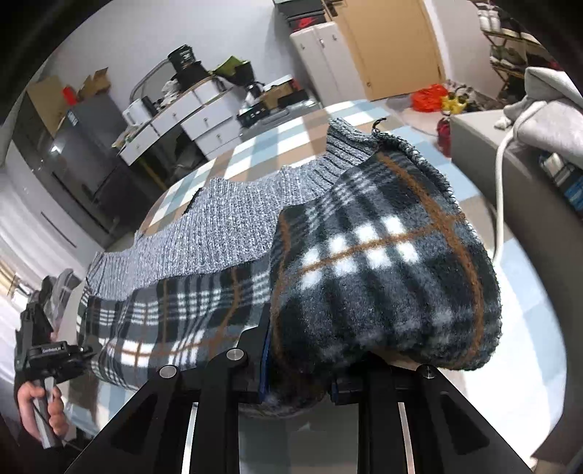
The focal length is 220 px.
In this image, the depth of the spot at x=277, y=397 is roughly 8.4 cm.
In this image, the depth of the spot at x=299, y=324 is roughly 7.8 cm.
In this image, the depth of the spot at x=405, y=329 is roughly 6.6 cm.
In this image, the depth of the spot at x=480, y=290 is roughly 6.3 cm.
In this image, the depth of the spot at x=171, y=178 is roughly 158.5 cm.
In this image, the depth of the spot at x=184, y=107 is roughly 107.2 cm.
